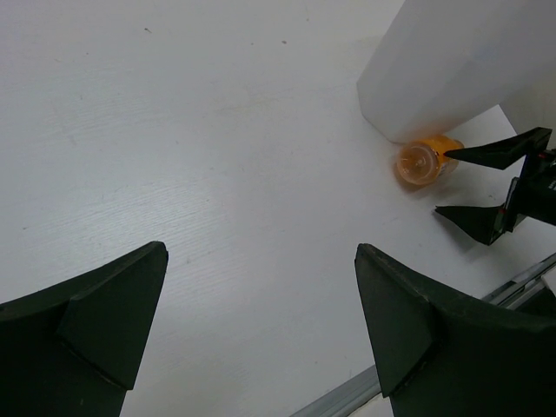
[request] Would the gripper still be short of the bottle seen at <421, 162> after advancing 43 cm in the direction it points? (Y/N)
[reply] N
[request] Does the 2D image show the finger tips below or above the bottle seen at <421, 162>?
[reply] below
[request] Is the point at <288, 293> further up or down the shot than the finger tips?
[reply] down
